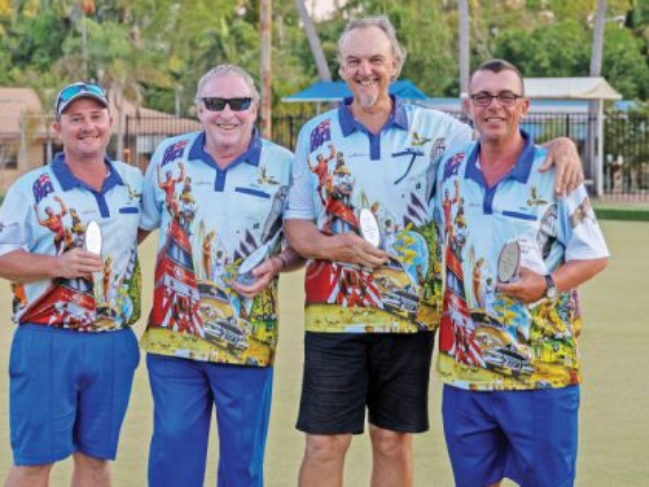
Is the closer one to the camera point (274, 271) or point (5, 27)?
point (274, 271)

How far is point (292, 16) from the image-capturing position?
7731 centimetres

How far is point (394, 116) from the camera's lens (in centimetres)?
597

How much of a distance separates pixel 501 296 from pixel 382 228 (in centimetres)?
72

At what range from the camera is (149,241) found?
72.3 ft

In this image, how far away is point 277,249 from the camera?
20.0 ft

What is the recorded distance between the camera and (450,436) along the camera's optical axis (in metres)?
5.49

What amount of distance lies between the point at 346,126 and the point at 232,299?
30.1 inches

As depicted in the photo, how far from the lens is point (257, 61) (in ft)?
214

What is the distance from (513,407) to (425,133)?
1.18 metres

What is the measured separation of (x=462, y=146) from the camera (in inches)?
227

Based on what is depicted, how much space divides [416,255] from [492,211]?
25.0 inches

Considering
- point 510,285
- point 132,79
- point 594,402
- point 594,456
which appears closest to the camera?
point 510,285

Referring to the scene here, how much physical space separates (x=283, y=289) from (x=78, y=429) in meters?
9.97

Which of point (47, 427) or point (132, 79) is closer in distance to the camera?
point (47, 427)

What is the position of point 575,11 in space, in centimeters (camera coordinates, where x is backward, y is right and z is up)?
(-4566, 708, 654)

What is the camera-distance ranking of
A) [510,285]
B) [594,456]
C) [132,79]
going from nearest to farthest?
[510,285] → [594,456] → [132,79]

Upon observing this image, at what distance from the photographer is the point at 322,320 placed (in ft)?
19.7

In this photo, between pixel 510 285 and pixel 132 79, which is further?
pixel 132 79

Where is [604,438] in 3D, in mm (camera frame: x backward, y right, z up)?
(-8439, 1462, -1015)

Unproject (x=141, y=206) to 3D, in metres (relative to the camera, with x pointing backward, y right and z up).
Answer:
(-6.12, -0.69, 0.14)

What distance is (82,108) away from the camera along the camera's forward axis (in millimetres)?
5765

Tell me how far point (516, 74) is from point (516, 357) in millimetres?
946
